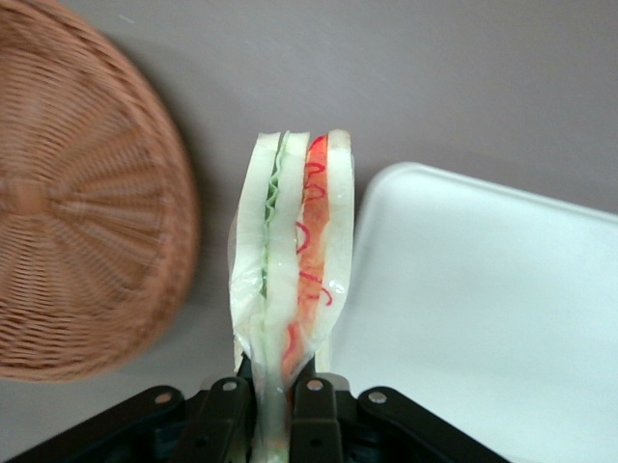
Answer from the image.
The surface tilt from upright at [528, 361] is 89 deg.
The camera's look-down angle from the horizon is 75 deg.
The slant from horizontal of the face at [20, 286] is 2 deg.
